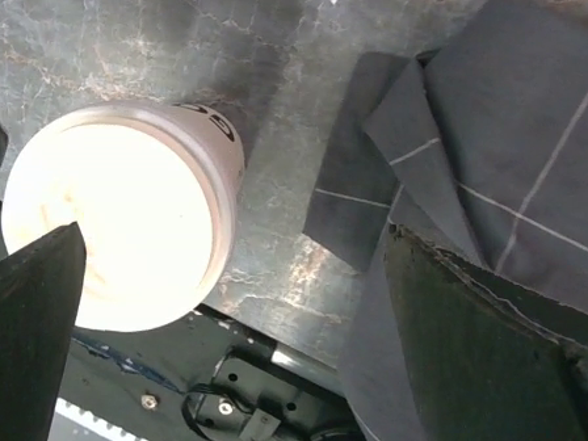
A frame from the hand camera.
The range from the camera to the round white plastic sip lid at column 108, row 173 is 0.204 m.
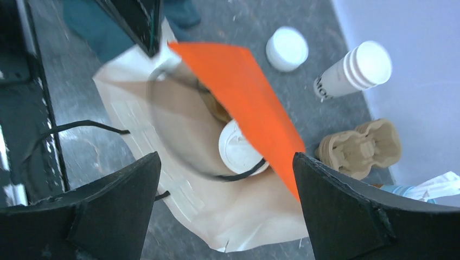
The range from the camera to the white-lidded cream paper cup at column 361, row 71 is 0.447 m.
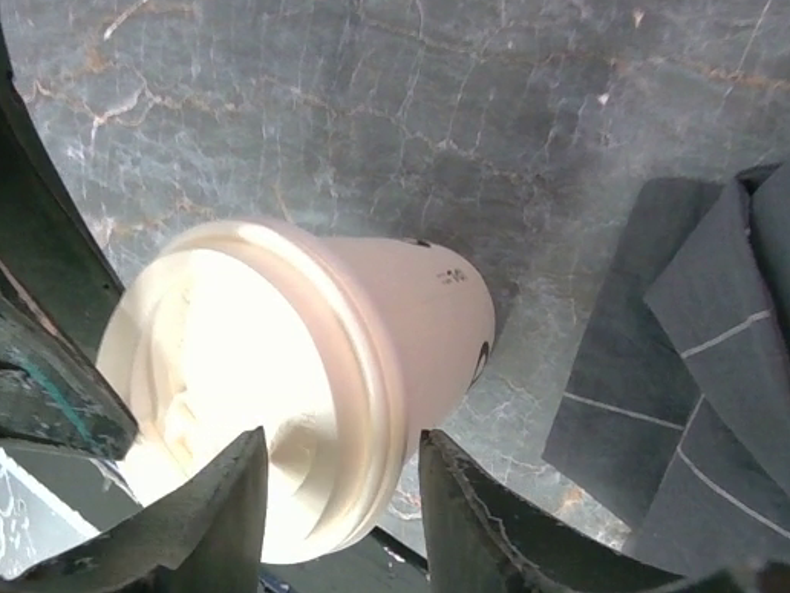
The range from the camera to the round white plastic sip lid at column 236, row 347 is 0.154 m.
